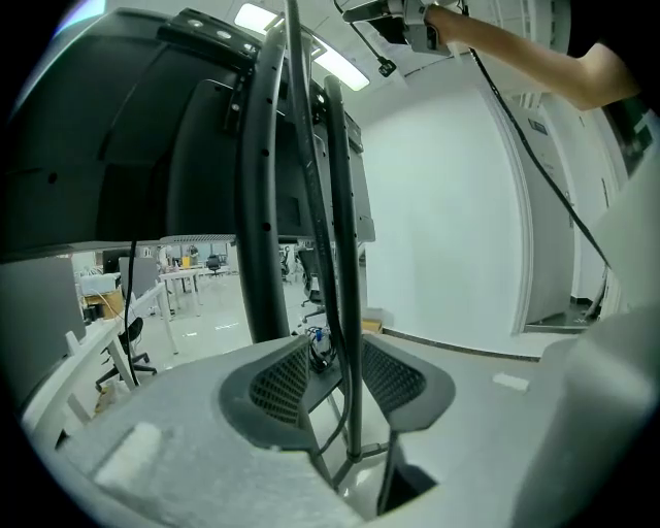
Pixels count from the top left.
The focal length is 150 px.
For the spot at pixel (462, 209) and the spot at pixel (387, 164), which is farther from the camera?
The spot at pixel (387, 164).
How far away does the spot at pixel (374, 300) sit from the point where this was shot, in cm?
158.8 centimetres.
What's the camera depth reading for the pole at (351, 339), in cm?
33.4 centimetres.
